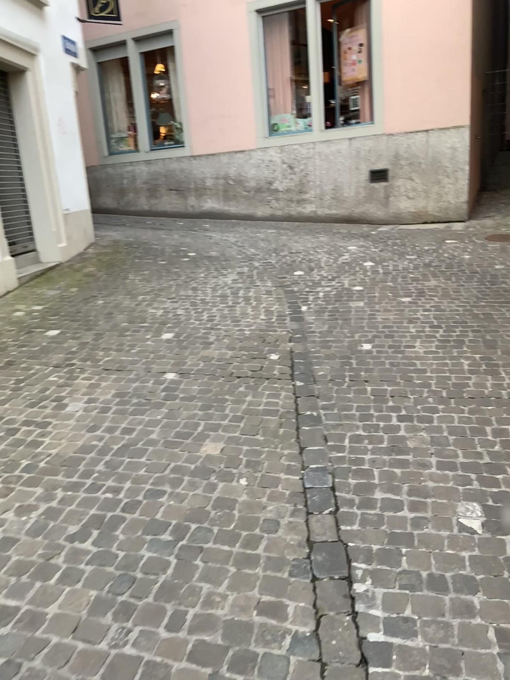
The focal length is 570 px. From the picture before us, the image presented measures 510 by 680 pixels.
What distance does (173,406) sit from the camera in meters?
3.29

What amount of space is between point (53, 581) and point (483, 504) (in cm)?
164

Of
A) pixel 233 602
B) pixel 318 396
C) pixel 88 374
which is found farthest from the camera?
pixel 88 374

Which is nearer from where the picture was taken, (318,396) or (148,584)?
(148,584)

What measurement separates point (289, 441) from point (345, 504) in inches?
22.3

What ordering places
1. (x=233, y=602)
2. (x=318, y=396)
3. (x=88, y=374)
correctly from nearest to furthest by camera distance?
(x=233, y=602) → (x=318, y=396) → (x=88, y=374)

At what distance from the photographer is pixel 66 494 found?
8.25ft

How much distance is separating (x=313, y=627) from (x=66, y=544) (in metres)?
1.01

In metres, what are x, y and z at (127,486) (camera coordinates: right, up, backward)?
(-0.57, -0.69, -2.55)

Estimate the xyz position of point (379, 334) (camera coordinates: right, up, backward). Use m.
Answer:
(0.91, -0.02, -4.12)

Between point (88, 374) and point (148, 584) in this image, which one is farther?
point (88, 374)

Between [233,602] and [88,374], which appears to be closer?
[233,602]

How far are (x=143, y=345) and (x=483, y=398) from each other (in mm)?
2412

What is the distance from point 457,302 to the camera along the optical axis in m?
4.58

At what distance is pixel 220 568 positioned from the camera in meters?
2.05

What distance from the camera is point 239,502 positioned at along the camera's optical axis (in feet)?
7.91

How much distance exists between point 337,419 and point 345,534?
90 centimetres

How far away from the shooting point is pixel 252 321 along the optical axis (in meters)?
4.65

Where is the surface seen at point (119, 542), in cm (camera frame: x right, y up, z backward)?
(-52, -81, -220)

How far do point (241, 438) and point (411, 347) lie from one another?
60.1 inches

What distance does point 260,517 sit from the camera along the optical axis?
2.31 m

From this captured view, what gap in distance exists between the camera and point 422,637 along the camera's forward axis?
173 cm

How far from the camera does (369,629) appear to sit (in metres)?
1.77
